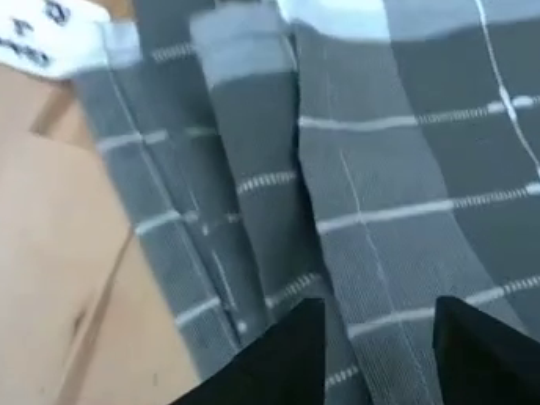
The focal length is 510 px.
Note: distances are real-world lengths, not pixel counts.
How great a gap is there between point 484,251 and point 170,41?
0.393 ft

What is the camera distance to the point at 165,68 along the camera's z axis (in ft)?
0.571

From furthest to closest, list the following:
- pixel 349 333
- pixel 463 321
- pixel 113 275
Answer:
pixel 113 275 > pixel 349 333 > pixel 463 321

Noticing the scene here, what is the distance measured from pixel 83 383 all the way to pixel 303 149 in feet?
0.289

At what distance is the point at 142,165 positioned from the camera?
168mm

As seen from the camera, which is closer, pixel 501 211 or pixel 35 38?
pixel 501 211

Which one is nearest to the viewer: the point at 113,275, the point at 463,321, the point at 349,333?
the point at 463,321

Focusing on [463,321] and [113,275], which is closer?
[463,321]

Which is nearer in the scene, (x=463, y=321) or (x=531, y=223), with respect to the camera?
(x=463, y=321)

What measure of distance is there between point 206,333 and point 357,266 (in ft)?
0.162

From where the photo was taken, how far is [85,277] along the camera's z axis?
154 millimetres

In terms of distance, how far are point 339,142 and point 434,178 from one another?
3.1cm

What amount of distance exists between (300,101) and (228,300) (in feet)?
0.197

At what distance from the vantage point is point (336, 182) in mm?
137

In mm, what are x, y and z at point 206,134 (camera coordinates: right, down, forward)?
(-19, -21, 161)

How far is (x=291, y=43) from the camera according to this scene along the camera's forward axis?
0.484 feet

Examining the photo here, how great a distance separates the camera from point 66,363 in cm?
14.4

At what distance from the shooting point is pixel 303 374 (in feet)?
0.241

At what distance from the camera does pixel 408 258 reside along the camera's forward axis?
0.428ft

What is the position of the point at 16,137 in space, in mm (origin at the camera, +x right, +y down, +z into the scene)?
(-81, -21, 173)

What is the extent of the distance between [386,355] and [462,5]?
0.394 feet

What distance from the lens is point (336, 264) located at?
0.417ft

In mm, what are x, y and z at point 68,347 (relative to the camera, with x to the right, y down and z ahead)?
(-56, 41, 146)
